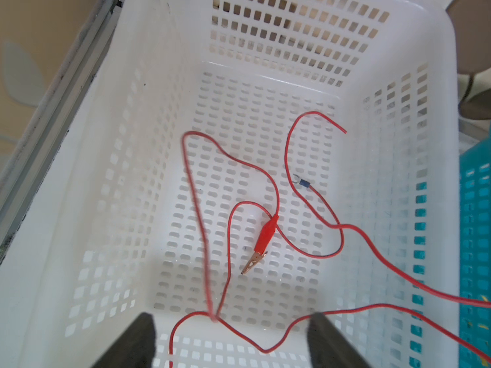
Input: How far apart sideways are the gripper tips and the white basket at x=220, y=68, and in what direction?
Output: 0.010 m to the left.
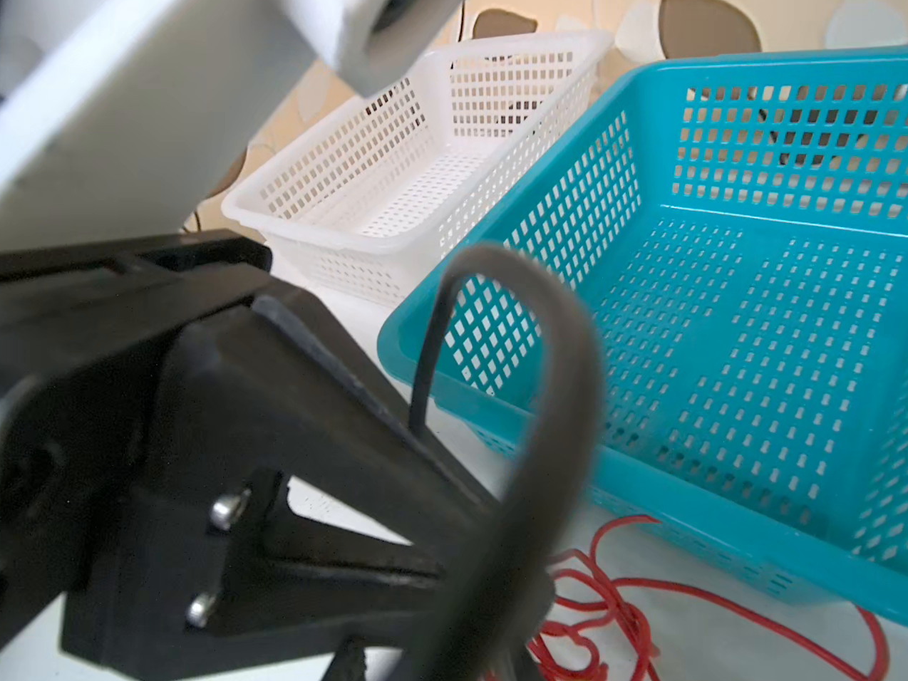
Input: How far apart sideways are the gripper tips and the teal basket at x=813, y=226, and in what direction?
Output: 0.296 m to the right.
